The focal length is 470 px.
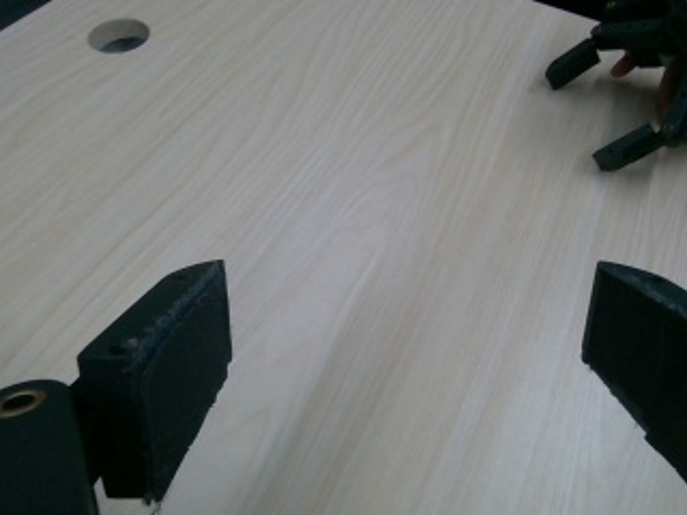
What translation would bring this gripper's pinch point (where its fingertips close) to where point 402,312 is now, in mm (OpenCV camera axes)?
(19, 25, 158)

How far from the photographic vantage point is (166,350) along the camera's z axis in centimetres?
7.1

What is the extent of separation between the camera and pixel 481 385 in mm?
248

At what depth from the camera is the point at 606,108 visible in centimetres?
37.0

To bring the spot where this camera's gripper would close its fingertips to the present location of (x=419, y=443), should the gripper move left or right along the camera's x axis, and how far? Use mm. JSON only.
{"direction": "right", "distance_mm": 23}

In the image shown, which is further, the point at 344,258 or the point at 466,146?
the point at 466,146

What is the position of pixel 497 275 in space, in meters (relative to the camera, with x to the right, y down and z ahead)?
(0.096, 0.011, 0.284)

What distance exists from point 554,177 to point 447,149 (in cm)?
8.0

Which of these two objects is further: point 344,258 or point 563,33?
point 563,33

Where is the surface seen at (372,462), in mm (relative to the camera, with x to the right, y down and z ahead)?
(15, 101, 228)

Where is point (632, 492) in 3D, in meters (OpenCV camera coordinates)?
(0.143, 0.116, 0.221)

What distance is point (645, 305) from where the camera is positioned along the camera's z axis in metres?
0.077

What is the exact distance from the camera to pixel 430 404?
242 mm

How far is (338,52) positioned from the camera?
39.6 centimetres

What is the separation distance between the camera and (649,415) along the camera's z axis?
0.252ft

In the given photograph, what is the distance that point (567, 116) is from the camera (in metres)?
0.363

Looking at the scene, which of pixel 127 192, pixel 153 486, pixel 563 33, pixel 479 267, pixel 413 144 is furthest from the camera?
pixel 563 33

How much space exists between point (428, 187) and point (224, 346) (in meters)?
0.251

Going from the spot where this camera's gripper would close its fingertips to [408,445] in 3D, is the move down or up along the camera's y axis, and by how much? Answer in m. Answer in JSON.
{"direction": "down", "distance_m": 0.088}

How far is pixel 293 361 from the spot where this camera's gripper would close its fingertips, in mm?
156

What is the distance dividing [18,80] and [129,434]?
0.409m

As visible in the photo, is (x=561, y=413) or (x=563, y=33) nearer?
(x=561, y=413)

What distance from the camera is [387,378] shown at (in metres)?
0.249

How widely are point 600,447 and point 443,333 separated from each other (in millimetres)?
98

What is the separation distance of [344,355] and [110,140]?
230mm

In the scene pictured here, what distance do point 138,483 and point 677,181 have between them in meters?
0.391

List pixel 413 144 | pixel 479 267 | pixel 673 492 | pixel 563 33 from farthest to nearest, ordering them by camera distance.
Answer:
pixel 563 33 → pixel 413 144 → pixel 479 267 → pixel 673 492
